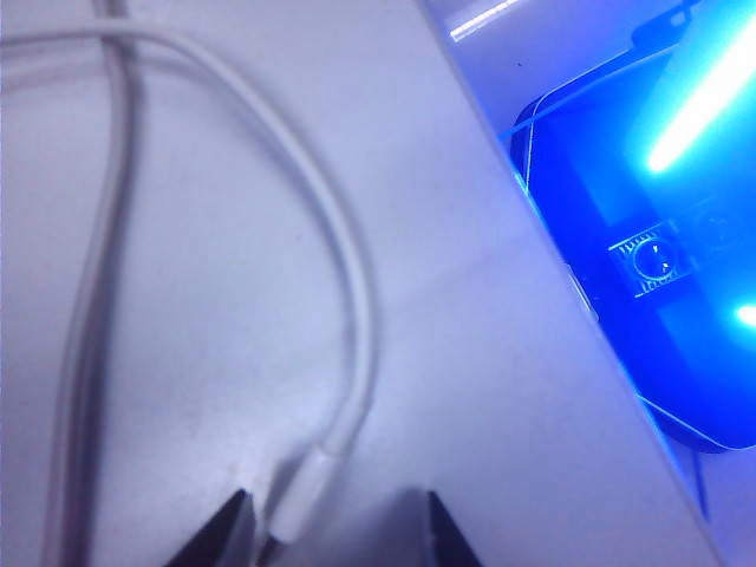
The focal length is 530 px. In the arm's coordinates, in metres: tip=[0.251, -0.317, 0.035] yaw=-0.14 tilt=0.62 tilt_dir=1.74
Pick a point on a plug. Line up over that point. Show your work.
Plug: at (301, 494)
Going straight down, the gripper lands at: (358, 476)
Offset right in the image ≈ -0.011 m
Offset up in the image ≈ -0.004 m
Image right, in the arm's axes = (cos(yaw), sin(yaw)) = (cos(-0.14), sin(-0.14)) = (0.990, -0.140)
Image up, in the arm's axes = (-sin(yaw), cos(yaw)) = (0.140, 0.990)
Move = offset right · image right + offset up · image up = -0.011 · (0.990, -0.140) + (-0.004) · (0.140, 0.990) = (-0.011, -0.002) m
New position = tip + move = (0.251, -0.317) + (-0.011, -0.002) = (0.240, -0.319) m
Length of the move = √((-0.011)² + (-0.002)²) = 0.011 m
Already lined up (within 0.02 m)? 0.011 < 0.02, so yes
